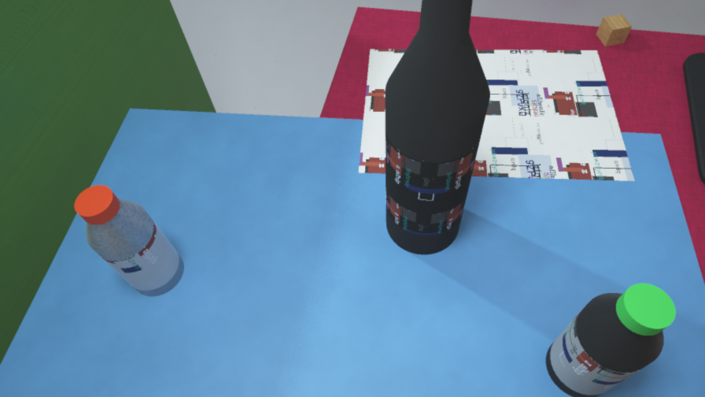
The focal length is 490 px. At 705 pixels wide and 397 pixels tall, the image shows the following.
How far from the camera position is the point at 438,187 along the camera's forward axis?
1.296 ft

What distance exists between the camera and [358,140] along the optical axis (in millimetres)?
580

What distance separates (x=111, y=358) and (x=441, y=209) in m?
0.33

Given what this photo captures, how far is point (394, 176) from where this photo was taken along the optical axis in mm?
409

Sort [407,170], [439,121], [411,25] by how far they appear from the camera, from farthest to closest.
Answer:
[411,25], [407,170], [439,121]

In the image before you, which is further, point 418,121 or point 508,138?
point 508,138

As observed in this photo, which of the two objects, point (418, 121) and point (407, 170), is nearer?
point (418, 121)

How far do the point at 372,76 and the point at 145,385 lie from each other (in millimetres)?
438

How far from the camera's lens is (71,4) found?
608 millimetres

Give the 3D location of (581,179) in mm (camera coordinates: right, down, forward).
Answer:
(247, -21, 531)

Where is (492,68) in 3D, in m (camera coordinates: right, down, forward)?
(0.181, -0.167, 0.633)

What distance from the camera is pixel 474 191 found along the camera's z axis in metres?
0.53

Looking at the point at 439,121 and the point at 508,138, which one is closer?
the point at 439,121

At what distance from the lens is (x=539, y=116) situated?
0.58 m

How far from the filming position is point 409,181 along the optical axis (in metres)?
0.40

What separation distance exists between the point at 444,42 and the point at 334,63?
1.36 m

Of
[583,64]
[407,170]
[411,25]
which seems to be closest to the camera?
[407,170]

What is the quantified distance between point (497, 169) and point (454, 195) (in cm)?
15.4

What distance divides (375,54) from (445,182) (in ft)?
1.08

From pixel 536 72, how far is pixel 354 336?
0.41 meters

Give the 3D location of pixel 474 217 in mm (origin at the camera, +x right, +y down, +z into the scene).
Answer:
(127, 20, 512)

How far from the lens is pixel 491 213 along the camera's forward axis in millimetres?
514

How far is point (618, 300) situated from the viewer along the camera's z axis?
1.055 feet
